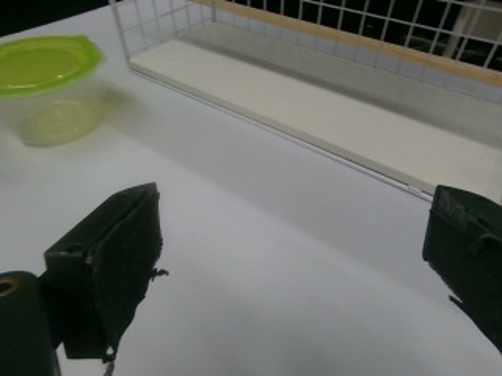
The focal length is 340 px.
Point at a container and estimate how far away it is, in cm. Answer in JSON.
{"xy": [30, 77], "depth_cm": 26.7}
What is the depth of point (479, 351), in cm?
18.2
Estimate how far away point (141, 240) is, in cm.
8.4
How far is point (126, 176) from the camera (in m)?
0.27
